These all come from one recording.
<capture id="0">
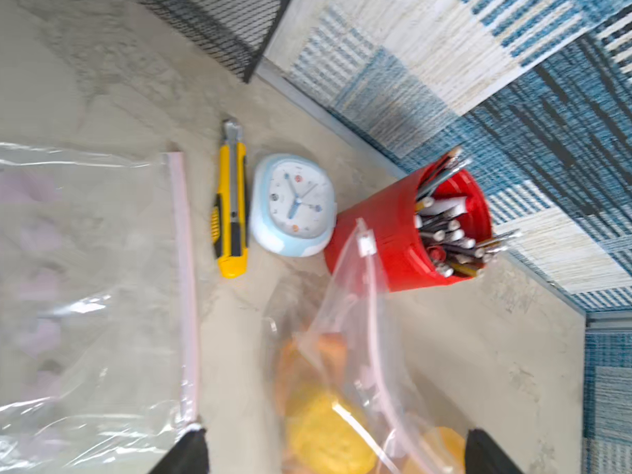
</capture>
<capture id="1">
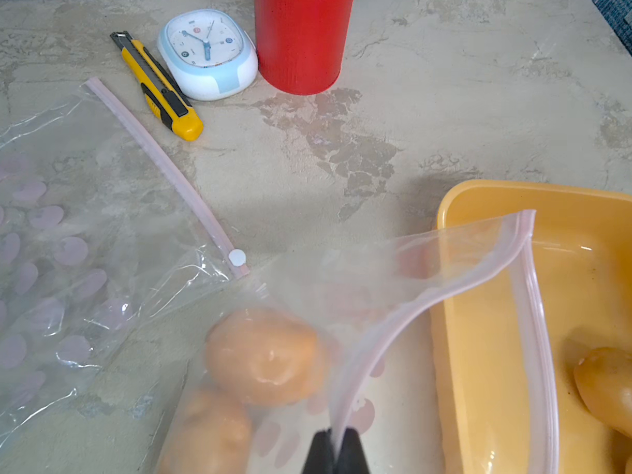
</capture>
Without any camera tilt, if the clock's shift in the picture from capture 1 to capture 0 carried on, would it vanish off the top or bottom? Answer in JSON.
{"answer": "bottom"}
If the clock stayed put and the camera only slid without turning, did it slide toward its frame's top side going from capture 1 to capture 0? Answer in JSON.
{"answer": "yes"}
